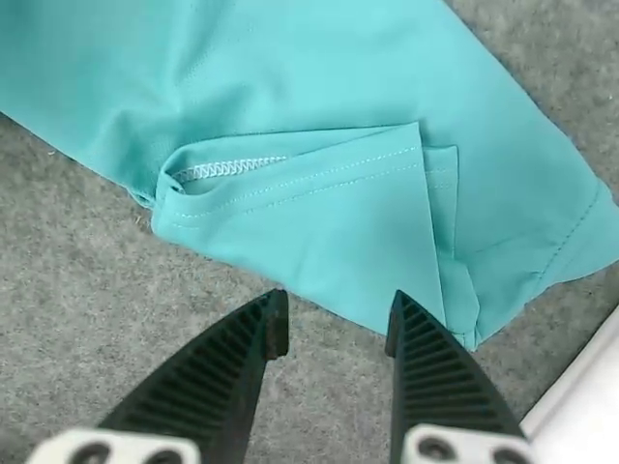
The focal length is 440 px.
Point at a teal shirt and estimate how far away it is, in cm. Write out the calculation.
Location: (340, 149)
Edges: (99, 173), (593, 173)
Size in pixels = 593 − 99 = 494 px
Actual size ≈ 21.9 cm
Distance = focal length × actual size ÷ size in pixels = 440 × 21.9 ÷ 494 = 19.5 cm
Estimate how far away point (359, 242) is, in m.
0.202
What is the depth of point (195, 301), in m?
0.213
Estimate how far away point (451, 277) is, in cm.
21.2
